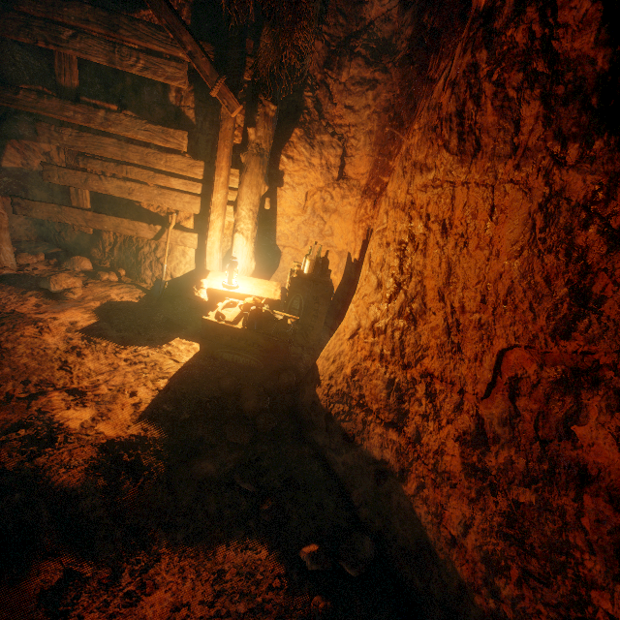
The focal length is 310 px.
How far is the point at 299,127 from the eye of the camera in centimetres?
448

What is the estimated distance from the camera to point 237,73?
11.9 feet

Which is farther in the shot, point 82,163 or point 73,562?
point 82,163

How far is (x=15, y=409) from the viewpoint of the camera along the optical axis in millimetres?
2617

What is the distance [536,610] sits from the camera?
140 centimetres

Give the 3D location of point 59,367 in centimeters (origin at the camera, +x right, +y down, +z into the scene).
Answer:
(-254, 58, 314)

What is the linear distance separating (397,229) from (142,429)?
9.05 feet

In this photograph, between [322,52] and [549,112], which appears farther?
[322,52]

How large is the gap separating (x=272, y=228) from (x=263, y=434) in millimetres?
3473

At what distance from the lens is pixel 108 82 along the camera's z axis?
412cm

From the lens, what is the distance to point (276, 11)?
10.3ft

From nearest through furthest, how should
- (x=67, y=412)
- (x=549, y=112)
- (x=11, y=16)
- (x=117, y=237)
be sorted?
1. (x=549, y=112)
2. (x=67, y=412)
3. (x=11, y=16)
4. (x=117, y=237)

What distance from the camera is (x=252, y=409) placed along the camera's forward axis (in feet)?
10.1

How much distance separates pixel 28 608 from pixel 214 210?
4047 millimetres

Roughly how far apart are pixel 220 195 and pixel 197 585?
4097mm

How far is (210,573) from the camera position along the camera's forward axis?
2094mm

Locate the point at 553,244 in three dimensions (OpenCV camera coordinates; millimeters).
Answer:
(959, -257, 1220)

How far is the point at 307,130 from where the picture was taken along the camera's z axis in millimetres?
4504

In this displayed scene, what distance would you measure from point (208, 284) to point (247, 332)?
42.8 inches

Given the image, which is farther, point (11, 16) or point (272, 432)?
point (11, 16)

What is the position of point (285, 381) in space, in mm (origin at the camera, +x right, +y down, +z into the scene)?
(-288, 830, 3615)

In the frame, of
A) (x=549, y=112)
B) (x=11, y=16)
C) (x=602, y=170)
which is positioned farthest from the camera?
(x=11, y=16)

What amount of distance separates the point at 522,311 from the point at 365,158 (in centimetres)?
373
